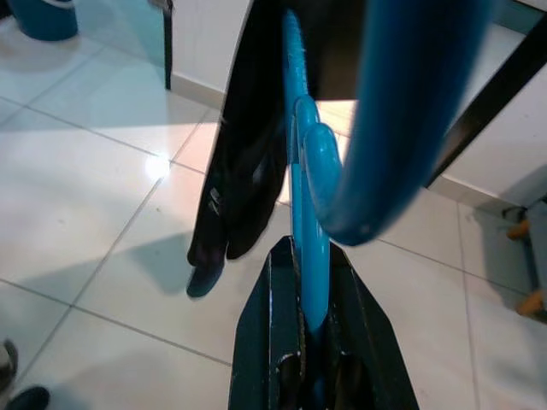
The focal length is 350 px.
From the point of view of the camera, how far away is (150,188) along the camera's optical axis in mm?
1093

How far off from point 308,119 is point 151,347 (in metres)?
0.904

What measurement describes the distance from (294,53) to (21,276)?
101.7 centimetres

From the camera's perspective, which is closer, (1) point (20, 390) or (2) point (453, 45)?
(2) point (453, 45)

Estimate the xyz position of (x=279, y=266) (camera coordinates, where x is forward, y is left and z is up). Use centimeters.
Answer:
(8.1, -0.2, -1.6)

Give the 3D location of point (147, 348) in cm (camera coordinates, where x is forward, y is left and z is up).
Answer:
(84.5, 30.8, -36.4)

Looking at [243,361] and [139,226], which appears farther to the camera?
[139,226]

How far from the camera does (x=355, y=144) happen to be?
6.0 cm

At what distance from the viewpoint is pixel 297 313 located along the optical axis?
0.070 m

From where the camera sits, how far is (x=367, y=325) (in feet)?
0.223

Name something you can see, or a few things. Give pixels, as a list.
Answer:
- blue bin (43, 17)

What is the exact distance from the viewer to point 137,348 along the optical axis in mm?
841

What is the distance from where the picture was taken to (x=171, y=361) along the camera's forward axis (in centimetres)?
83.9

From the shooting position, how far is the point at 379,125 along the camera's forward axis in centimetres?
5.6

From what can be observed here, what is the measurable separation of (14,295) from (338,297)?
103.6cm

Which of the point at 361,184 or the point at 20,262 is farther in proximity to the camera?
the point at 20,262

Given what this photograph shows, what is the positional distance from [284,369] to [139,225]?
1.031m

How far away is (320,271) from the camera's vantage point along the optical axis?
7.4 cm
